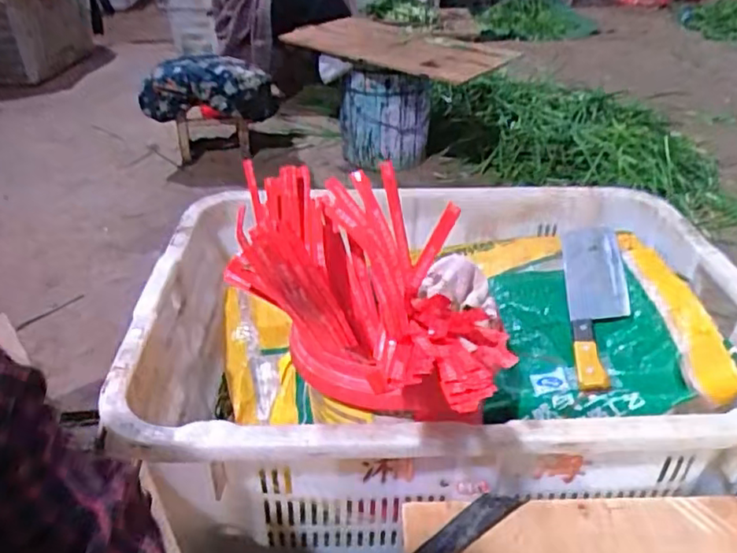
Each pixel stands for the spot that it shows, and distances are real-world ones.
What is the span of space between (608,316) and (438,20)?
5.188ft

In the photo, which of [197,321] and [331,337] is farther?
[197,321]

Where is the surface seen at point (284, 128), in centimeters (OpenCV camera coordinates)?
(-25.5, -44.9, 188.0)

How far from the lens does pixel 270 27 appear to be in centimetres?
188.3

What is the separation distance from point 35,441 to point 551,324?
546 mm

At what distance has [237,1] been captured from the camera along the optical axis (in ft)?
6.19

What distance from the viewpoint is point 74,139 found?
1.81 meters

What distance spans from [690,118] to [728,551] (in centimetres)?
164.0

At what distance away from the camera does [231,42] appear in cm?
199.4

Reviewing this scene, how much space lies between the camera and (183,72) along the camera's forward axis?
1.55 meters

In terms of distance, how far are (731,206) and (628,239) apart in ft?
2.96

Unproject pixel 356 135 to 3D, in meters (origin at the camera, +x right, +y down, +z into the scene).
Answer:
(-0.034, -0.388, 1.699)

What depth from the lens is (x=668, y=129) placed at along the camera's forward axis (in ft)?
5.56

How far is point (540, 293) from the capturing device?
0.74 metres

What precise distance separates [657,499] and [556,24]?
2482 mm

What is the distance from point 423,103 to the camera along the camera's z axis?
159.0 centimetres

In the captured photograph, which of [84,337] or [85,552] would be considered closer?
[85,552]

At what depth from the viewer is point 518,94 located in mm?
1749

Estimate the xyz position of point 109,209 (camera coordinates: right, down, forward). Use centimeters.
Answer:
(-62.6, -16.1, 149.6)

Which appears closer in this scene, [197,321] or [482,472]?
[482,472]

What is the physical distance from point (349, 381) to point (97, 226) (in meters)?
1.11

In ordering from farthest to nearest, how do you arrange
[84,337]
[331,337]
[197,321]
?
1. [84,337]
2. [197,321]
3. [331,337]

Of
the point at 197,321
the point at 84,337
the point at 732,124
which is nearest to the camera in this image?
the point at 197,321
